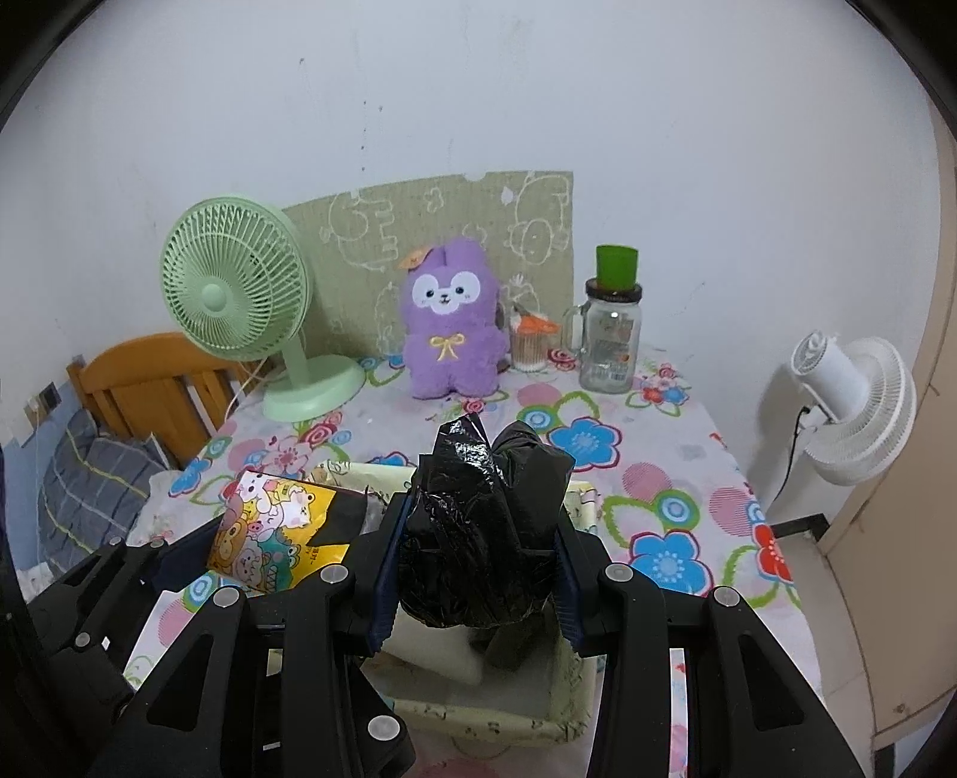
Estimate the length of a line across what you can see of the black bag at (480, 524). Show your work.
Real span ≈ 3.9 cm
Edge pixels: (409, 513), (554, 537)
Span in the image = √((554 − 409)² + (537 − 513)²) = 147 px
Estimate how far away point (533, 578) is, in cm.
8.7
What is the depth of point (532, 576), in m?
0.087
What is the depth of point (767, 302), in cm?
48.3
